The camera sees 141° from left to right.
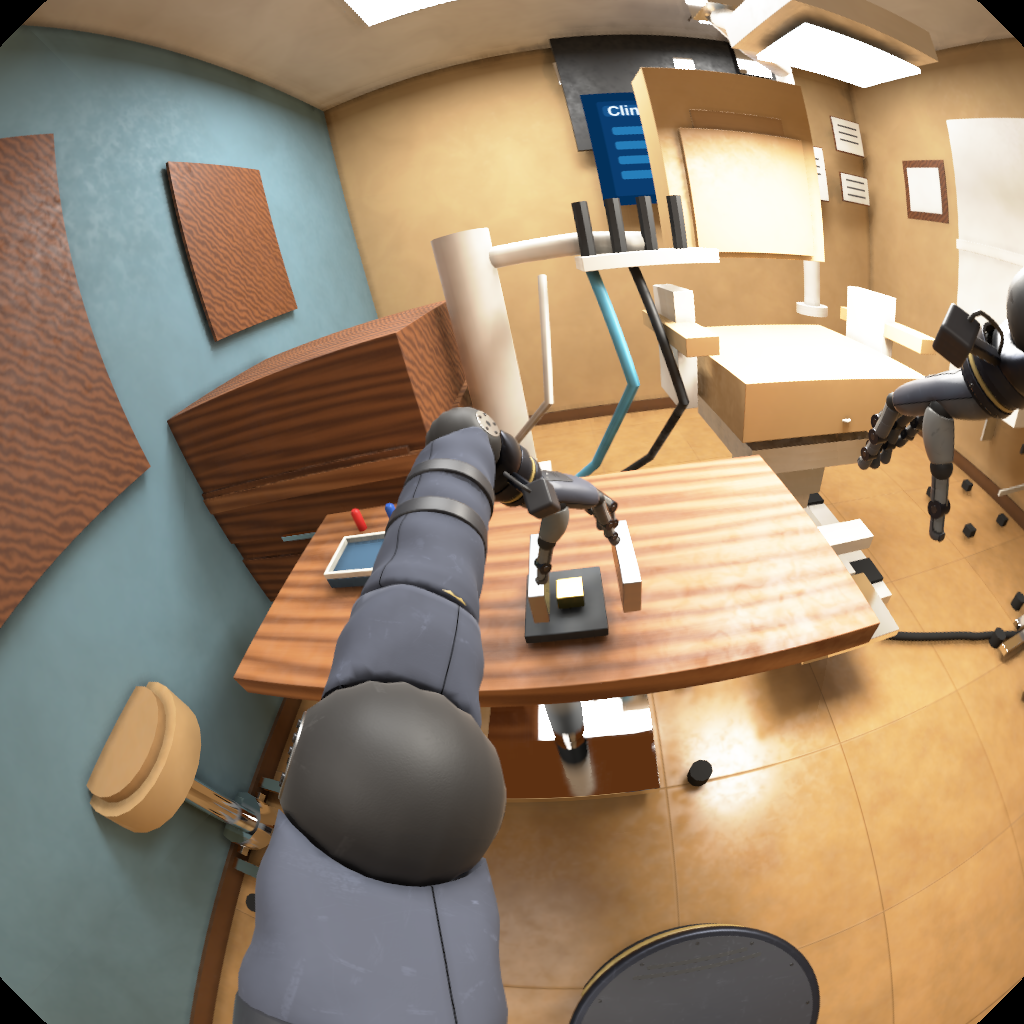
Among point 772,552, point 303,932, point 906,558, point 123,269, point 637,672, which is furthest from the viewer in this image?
point 906,558

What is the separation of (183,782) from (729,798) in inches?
57.04

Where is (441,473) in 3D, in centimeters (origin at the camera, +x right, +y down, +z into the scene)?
(-5.1, -2.8, 29.6)

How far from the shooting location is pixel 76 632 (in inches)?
23.92

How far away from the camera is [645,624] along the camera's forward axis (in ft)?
1.871

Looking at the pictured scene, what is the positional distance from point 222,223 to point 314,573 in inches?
60.61

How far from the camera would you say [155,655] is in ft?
2.816

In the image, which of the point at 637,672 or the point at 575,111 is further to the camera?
the point at 575,111

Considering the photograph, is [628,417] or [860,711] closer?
[860,711]

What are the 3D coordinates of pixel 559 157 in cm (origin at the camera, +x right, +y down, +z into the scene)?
(31.0, -231.2, 201.8)

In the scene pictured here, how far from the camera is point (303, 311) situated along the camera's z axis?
5.952ft

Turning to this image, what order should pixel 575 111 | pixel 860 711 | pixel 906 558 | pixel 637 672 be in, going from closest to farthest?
pixel 637 672 < pixel 860 711 < pixel 906 558 < pixel 575 111

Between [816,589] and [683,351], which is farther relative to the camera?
[683,351]

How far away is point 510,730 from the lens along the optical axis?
1161 millimetres

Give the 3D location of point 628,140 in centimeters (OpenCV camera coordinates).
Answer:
(72.5, -231.1, 179.3)

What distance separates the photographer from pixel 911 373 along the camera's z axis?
773 millimetres

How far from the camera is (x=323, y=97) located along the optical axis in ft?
5.099

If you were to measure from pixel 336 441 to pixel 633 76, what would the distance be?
2859 mm

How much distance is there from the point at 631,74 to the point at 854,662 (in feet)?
10.978

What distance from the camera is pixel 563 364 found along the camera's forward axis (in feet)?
9.511

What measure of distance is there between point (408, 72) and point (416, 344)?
2544 mm

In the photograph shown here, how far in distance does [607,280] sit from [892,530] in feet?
7.687

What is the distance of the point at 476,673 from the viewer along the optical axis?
0.643ft
